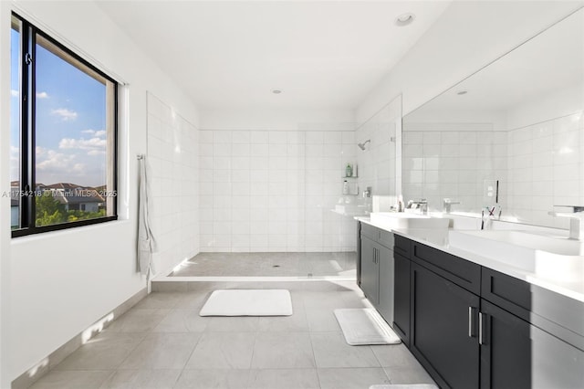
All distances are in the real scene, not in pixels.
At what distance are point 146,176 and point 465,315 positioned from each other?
9.70ft

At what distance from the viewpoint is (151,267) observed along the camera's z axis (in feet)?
11.0

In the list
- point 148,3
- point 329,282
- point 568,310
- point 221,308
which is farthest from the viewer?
point 329,282

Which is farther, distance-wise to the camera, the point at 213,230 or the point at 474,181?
the point at 213,230

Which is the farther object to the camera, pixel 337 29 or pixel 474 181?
pixel 337 29

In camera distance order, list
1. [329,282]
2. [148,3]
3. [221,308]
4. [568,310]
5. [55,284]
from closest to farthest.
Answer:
[568,310] → [55,284] → [148,3] → [221,308] → [329,282]

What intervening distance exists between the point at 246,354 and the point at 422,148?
2.33m

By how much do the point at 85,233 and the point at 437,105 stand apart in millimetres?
2978

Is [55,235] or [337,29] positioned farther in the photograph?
[337,29]

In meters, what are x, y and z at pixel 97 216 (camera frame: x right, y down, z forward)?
(-1.67, 0.19, 2.74)

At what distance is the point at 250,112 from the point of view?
546cm

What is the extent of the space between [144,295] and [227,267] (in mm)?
1242

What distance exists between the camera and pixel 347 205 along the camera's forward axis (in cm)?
389

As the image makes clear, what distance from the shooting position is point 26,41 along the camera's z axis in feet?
6.47

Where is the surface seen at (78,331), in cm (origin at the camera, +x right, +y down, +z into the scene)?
(-154, 99, 230)

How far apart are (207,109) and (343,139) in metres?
2.75

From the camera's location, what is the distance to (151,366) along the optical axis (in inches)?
83.1

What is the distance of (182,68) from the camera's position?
378cm

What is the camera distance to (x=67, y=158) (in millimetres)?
2373

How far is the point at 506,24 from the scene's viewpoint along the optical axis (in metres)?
1.93

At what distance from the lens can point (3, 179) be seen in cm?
117

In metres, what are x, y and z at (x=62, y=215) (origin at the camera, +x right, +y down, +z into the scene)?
(-1.65, 0.15, 2.30)

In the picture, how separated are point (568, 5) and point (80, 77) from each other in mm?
3151
